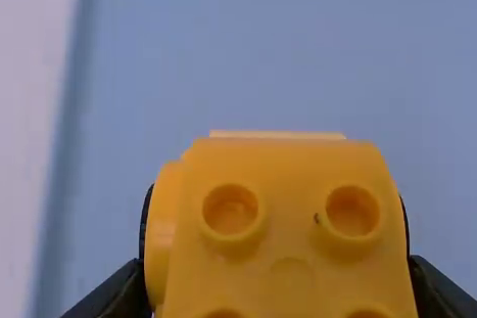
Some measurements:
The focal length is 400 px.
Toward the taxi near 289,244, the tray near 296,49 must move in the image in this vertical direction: down.
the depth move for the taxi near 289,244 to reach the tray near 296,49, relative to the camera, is farther
